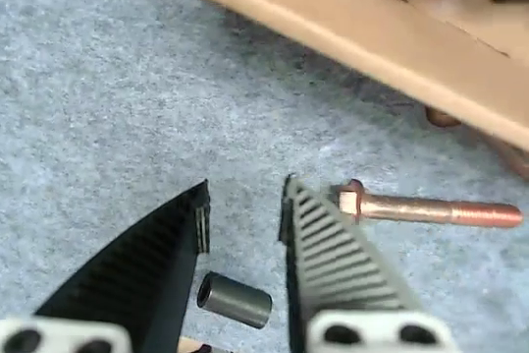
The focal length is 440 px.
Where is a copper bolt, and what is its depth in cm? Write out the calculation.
Pixel: (357, 204)
Edges: (339, 196), (517, 226)
Span in pixels = √((517 − 339)² + (226 − 196)²) = 181 px
Actual span ≈ 6.9 cm
Distance = focal length × actual span ÷ span in pixels = 440 × 6.9 ÷ 181 = 16.8 cm
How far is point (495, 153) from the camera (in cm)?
16.0
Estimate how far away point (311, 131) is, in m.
0.162
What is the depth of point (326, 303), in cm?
8.1
